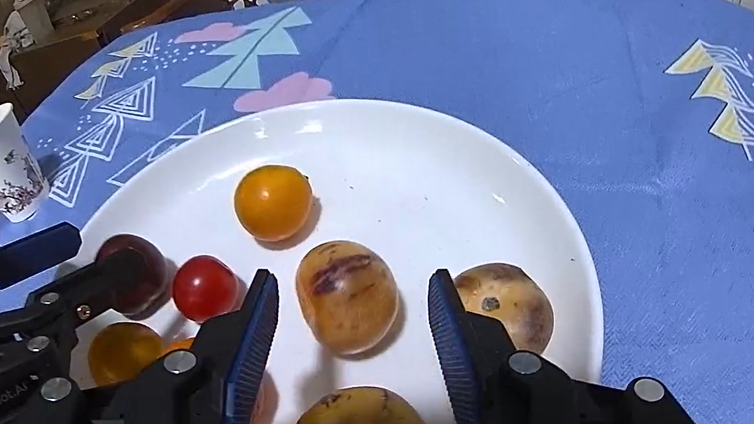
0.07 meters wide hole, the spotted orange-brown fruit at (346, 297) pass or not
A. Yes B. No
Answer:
A
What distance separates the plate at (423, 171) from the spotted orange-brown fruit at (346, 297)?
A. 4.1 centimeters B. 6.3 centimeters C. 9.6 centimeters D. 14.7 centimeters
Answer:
C
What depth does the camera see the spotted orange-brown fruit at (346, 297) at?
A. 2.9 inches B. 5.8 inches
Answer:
B
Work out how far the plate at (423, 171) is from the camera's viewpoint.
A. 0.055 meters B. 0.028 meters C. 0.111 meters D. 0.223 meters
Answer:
D
